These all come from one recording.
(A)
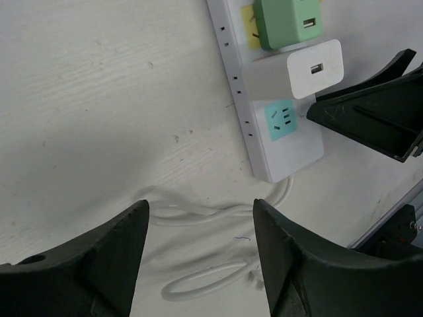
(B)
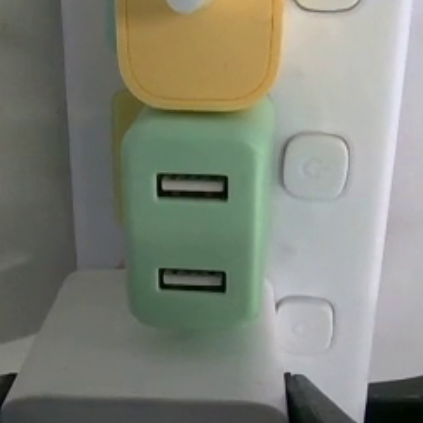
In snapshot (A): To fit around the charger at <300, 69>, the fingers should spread 0.033 meters.
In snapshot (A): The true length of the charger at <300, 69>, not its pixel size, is 0.075 meters.
